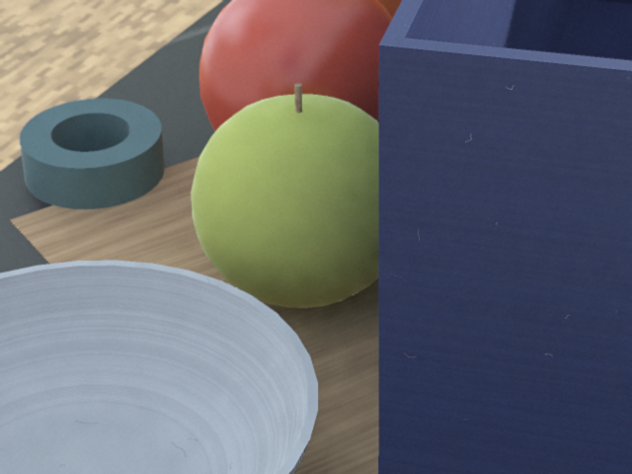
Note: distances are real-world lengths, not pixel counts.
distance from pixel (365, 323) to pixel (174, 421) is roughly 3.4 inches
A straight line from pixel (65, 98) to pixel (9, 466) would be 88.9 inches long.
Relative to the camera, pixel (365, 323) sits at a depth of 22.9 inches.
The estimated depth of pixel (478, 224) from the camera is 16.0 inches.
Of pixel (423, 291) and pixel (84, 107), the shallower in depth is pixel (423, 291).
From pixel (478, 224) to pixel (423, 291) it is 1.0 inches.
